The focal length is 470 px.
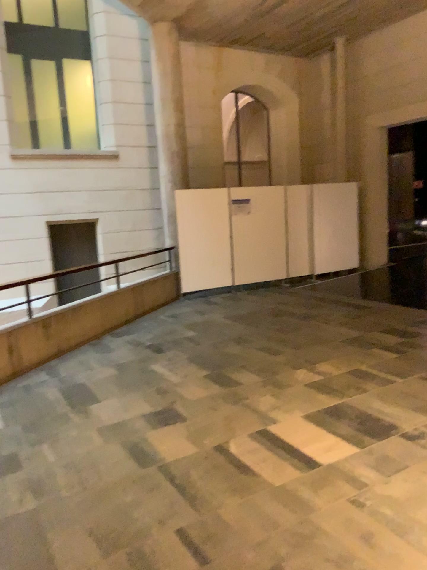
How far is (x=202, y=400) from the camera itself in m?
3.89

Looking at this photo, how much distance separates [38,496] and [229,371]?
2193 mm

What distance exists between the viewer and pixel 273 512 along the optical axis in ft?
7.96

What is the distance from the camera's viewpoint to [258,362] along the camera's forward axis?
15.5 feet

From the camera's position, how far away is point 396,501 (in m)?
2.46

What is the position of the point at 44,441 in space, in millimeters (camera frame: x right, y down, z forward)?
(-1213, 1124, 3361)

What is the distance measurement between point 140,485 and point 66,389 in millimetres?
1831

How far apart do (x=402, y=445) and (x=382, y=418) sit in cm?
37

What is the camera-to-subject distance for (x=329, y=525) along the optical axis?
2.31 metres

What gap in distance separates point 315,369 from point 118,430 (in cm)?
193

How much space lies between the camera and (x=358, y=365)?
4438 millimetres

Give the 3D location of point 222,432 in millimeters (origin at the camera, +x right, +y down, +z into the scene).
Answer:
(57, 1050, 3328)

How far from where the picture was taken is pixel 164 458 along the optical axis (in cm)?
301

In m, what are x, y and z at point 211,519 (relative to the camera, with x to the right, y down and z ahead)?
(-0.02, 1.20, 2.40)

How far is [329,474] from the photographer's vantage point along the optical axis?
8.98 feet

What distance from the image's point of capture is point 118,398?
4027 millimetres
